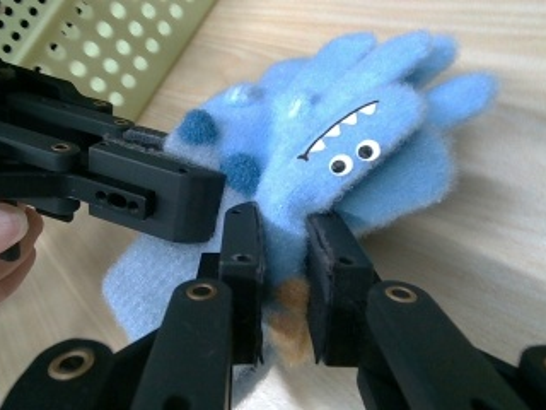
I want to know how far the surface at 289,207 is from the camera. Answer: Approx. 8.8 centimeters.
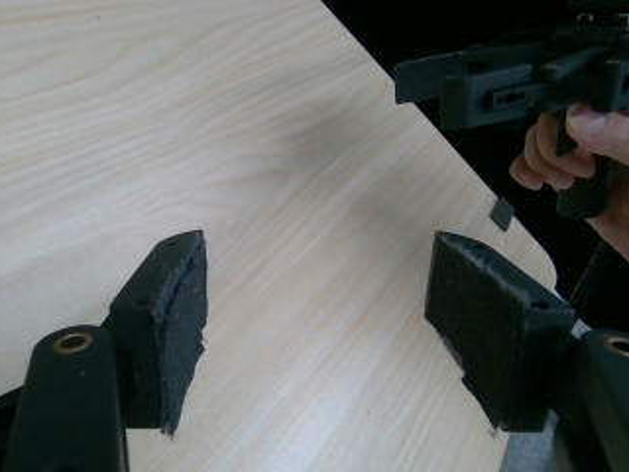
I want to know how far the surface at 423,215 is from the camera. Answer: Approx. 36.3 centimeters.
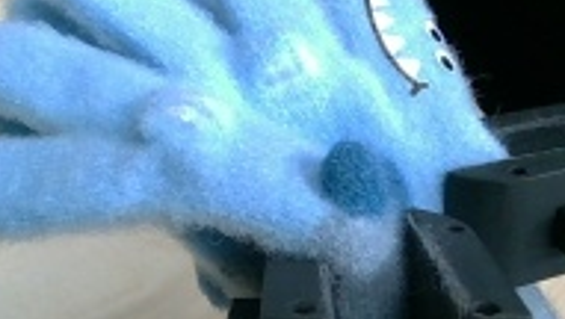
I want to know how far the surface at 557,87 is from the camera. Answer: Approx. 55.0 centimeters.
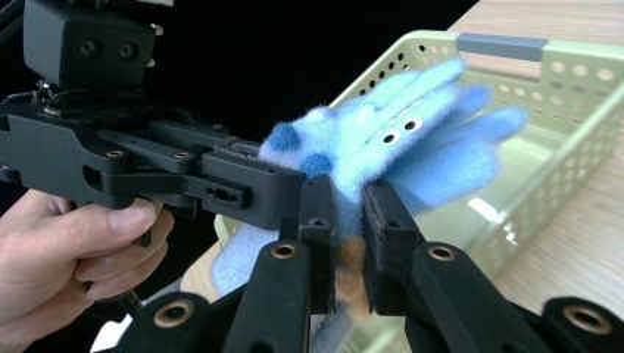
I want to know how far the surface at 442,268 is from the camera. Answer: Approx. 5.6 centimeters.
